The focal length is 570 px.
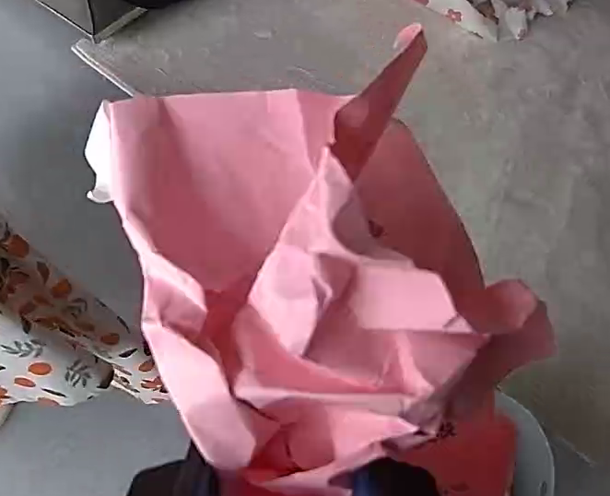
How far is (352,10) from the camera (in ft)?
4.466

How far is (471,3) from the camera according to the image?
1.289m

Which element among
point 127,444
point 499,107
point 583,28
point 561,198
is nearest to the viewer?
point 127,444

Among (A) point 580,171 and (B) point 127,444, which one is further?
(A) point 580,171

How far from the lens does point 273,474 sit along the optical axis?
0.342 feet

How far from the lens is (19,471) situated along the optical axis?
825 mm

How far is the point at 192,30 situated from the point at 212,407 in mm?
1347

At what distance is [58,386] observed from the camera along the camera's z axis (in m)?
0.458

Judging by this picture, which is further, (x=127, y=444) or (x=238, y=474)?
(x=127, y=444)

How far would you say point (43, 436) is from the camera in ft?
2.811

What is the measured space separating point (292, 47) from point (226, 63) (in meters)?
0.161

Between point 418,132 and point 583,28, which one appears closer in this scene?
point 418,132

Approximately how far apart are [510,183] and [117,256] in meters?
0.807

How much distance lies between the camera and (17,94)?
121.4 cm

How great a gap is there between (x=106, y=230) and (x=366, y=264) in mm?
1023

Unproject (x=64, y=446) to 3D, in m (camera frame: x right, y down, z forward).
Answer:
(-0.404, 0.331, 0.852)

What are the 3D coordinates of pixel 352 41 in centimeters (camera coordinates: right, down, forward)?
(11.6, -49.7, 130.5)

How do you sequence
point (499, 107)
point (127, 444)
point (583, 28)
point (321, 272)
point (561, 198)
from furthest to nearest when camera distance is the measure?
point (583, 28), point (499, 107), point (561, 198), point (127, 444), point (321, 272)

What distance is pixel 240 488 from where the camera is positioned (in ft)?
0.351

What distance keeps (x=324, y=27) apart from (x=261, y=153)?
1.319 meters

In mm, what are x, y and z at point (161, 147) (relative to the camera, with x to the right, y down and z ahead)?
(-30, -22, 116)

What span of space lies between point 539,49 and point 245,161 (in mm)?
1485

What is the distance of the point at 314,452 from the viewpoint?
10.5cm
